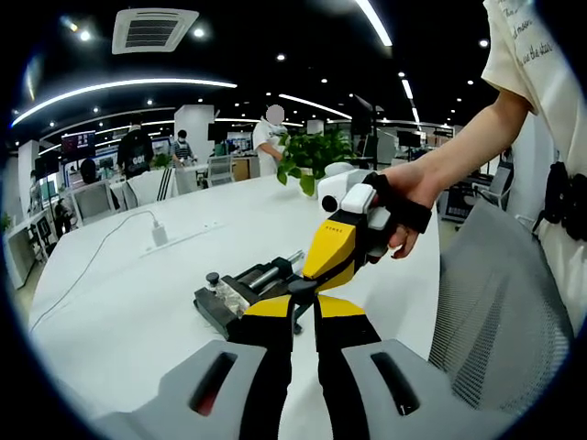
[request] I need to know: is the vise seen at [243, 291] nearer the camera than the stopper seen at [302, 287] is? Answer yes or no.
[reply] No
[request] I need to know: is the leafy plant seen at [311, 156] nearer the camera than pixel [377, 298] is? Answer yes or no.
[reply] No
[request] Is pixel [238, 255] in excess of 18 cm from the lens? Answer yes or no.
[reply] Yes
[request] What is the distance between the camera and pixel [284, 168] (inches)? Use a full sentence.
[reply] Relative to the camera, pixel [284, 168] sits at a depth of 31.3 in.
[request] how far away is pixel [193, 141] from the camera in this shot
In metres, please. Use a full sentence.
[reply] The camera is separated from pixel [193, 141] by 4.309 m.
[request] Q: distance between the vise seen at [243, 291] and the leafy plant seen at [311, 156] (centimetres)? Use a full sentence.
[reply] In the real scene, the vise seen at [243, 291] and the leafy plant seen at [311, 156] are separated by 63.3 cm, point to point.
